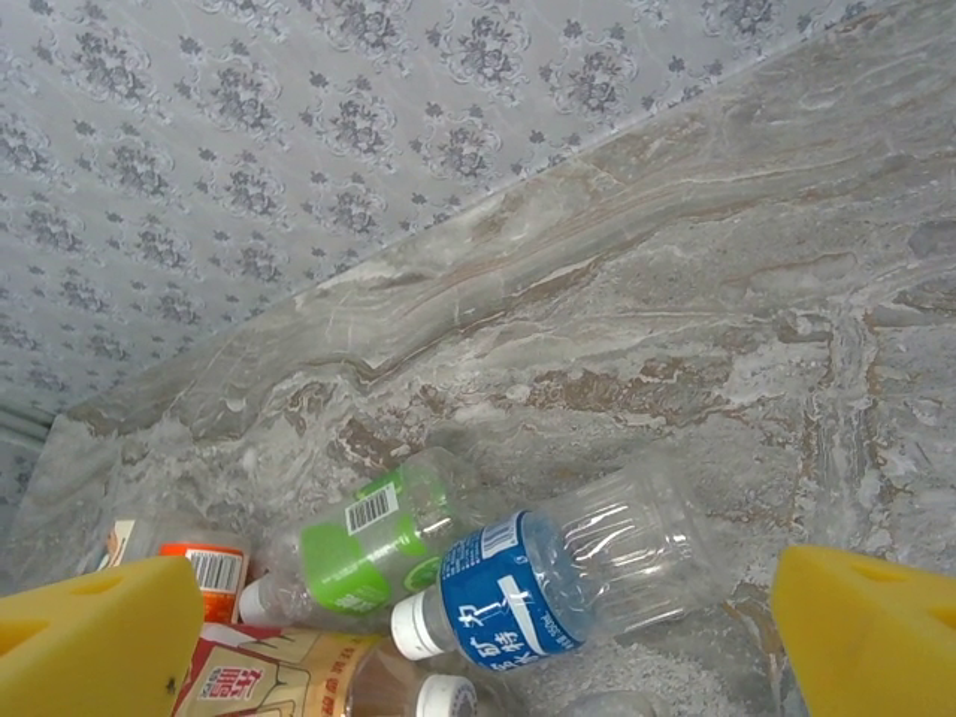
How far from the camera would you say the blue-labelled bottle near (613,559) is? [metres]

0.236

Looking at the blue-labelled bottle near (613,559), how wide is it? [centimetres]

6.2

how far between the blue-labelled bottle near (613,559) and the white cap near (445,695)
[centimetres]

10.1

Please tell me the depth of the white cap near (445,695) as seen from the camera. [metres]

0.260

